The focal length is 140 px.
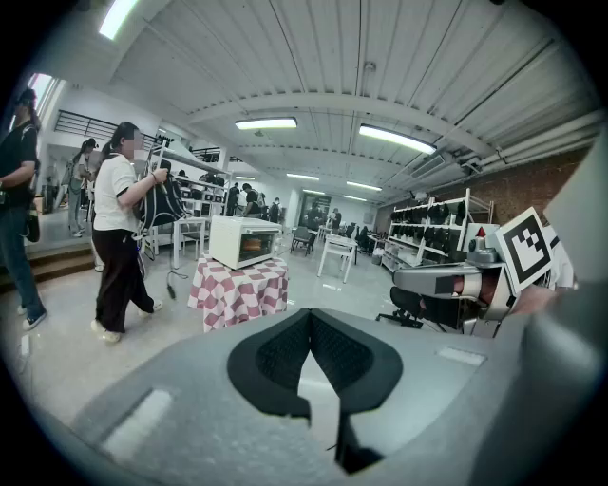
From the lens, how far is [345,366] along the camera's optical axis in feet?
0.20

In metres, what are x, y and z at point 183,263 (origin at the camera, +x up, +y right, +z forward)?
(-0.406, -1.980, 1.880)

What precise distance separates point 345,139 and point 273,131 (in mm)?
1633

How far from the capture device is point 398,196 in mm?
4506

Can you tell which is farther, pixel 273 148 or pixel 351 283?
pixel 273 148

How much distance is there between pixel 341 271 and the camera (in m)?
3.10

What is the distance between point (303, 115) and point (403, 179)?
336.6 centimetres

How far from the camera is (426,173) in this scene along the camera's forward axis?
2471 mm

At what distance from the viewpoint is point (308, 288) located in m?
2.13

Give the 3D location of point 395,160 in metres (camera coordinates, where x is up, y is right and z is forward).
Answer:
(1.894, 2.163, 2.929)

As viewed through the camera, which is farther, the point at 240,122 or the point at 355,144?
the point at 355,144

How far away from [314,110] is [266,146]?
231.5 cm

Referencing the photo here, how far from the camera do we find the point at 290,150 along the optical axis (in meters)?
3.67

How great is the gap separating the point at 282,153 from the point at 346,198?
256.6 centimetres

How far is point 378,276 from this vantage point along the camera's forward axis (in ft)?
10.38

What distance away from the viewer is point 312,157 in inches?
144.72

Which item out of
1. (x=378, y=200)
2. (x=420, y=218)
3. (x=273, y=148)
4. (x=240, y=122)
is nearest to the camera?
(x=240, y=122)
